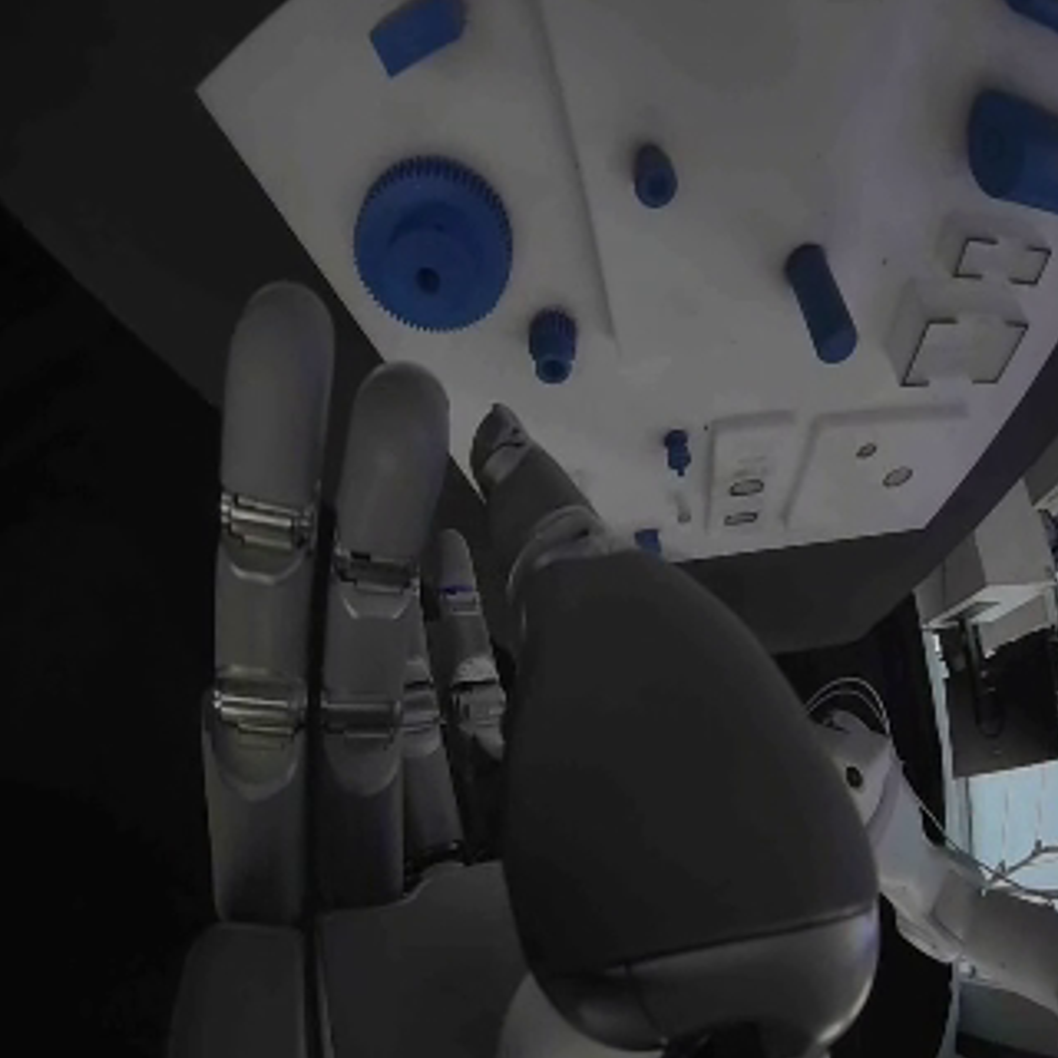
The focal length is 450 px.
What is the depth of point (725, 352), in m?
0.195
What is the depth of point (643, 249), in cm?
14.3
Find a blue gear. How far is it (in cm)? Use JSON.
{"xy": [434, 243], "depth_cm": 13.1}
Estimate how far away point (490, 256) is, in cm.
14.5
